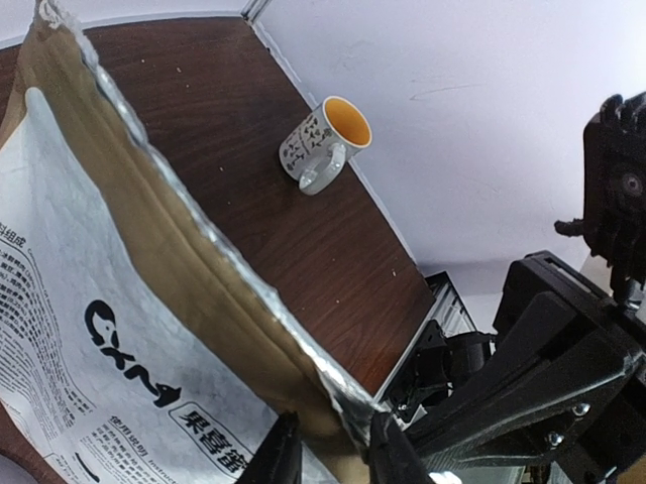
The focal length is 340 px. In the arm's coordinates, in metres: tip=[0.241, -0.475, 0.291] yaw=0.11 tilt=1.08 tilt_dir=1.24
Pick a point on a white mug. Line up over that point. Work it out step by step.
White mug: pixel (317, 150)
Where the gripper would land: (335, 428)
Offset right in the picture ≈ 0.119 m (as if seen from straight overhead; perspective puts the point's pixel left of the landing spot)
Offset up in the picture ≈ 0.336 m
Picture right, in the arm's axes = (cos(yaw), sin(yaw)) = (cos(0.11), sin(0.11)) = (0.994, 0.110)
Picture up, in the arm's axes = (-sin(yaw), cos(yaw)) = (-0.110, 0.994)
Move = offset right × picture right + offset up × picture up = 0.119 × (0.994, 0.110) + 0.336 × (-0.110, 0.994) = (0.081, 0.347) m
Goal = tip + move = (0.241, -0.475) + (0.081, 0.347) = (0.322, -0.128) m
Distance to move = √(0.081² + 0.347²) = 0.356 m
Lined up before the move (within 0.02 m)? 0.356 ≥ 0.02, so no
